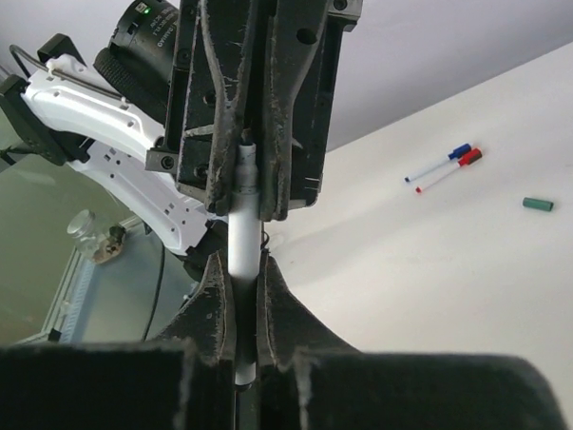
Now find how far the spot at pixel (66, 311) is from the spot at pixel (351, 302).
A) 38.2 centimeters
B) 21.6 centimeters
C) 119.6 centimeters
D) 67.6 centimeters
D
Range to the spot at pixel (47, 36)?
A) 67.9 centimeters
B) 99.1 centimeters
A
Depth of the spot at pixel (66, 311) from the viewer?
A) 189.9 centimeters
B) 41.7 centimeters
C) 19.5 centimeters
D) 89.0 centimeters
D
